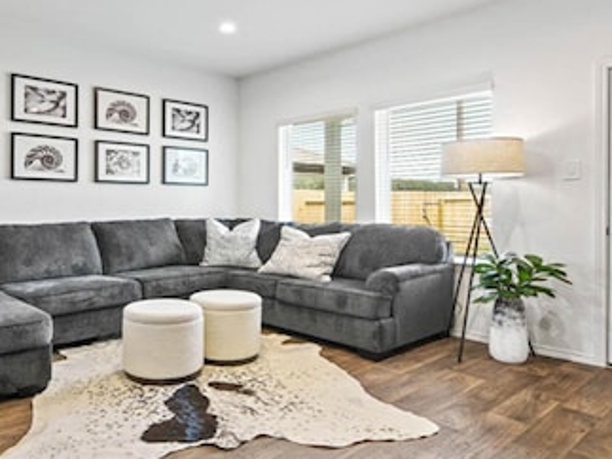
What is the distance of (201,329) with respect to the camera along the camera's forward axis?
2.83 m

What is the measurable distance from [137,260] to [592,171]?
334 centimetres

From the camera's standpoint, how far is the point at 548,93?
374 cm

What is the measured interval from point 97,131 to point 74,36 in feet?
2.74

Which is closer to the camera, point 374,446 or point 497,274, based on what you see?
point 374,446

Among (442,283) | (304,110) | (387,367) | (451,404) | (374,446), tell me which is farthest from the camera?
(304,110)

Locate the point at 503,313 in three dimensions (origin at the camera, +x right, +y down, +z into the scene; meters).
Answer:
(1.23, 0.54, 3.61)

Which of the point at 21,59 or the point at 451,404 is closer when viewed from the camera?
the point at 451,404

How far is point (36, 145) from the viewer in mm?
3868

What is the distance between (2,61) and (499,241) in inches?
160

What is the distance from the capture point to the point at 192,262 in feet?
15.3

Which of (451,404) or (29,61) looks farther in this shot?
(29,61)

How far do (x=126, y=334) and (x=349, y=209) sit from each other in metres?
2.75

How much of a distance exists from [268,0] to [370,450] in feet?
9.62

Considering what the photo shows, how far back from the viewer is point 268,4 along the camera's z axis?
3.62 m

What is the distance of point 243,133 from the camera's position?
5.69 m

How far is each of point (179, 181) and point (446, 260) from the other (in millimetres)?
2642

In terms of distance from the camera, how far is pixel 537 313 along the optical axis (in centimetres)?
382

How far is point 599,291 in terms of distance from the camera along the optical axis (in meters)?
3.60

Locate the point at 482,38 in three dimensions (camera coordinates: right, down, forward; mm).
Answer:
(1246, -1415, 3997)

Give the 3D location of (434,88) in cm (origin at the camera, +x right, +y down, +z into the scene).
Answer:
(97, -113, 425)

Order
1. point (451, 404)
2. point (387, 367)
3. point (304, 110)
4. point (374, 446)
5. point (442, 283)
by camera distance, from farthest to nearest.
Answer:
point (304, 110), point (442, 283), point (387, 367), point (451, 404), point (374, 446)

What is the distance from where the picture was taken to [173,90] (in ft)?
16.3
